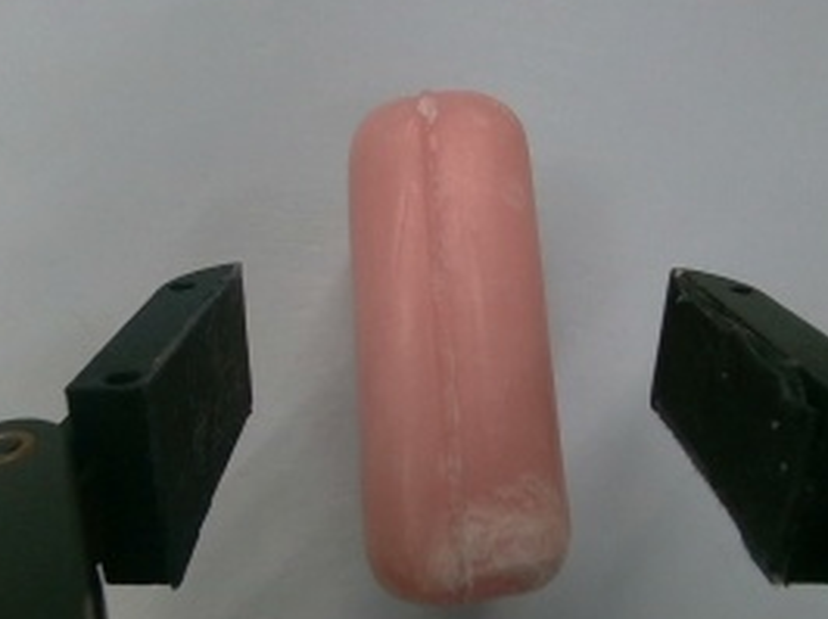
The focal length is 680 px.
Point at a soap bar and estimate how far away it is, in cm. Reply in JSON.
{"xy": [468, 524], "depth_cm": 9.3}
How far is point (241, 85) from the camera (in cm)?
16.6
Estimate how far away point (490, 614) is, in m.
0.14
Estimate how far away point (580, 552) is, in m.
0.14
